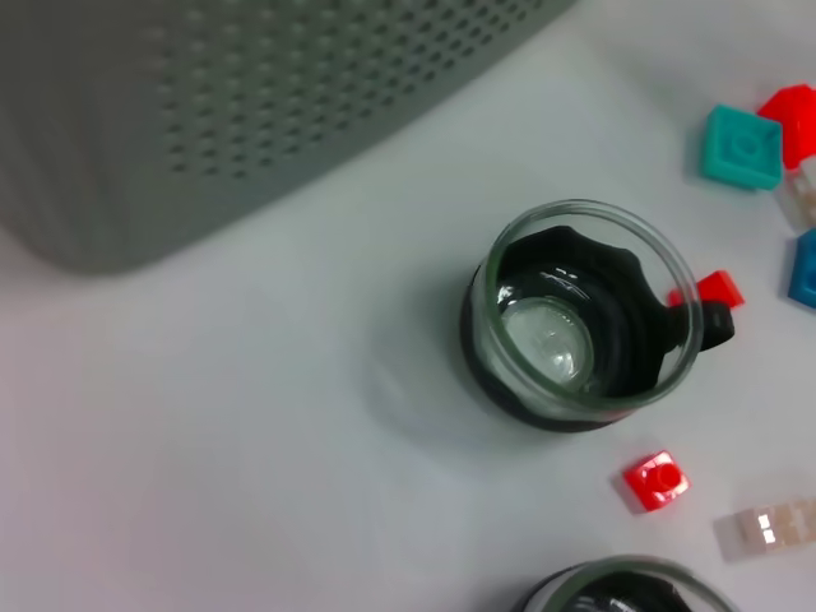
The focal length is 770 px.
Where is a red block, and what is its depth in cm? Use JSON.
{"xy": [655, 478], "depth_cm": 27.9}
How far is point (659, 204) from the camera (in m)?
0.340
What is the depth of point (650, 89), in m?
0.366
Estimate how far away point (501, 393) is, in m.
0.266
